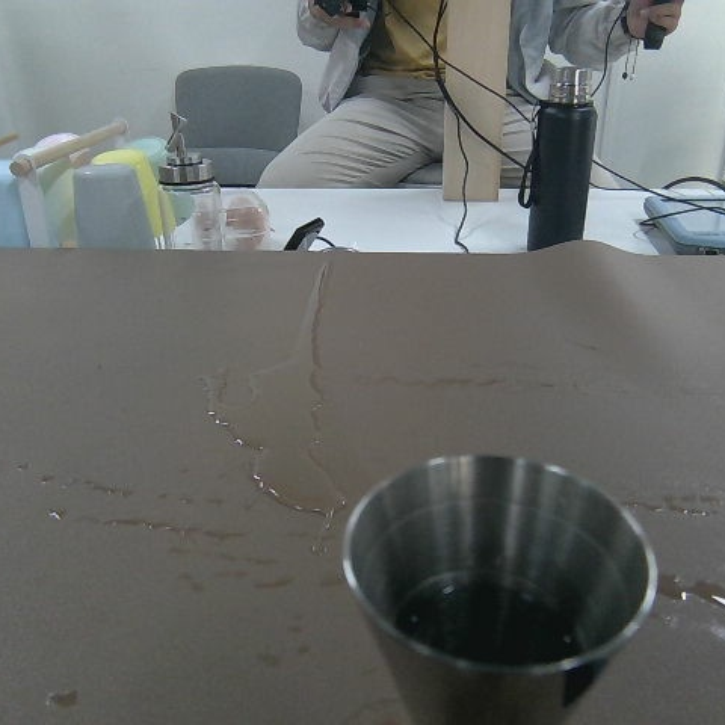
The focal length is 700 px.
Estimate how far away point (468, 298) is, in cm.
51.3
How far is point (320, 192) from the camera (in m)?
1.252
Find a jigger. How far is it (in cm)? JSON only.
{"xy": [500, 577], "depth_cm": 13.0}
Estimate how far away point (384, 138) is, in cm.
143.8
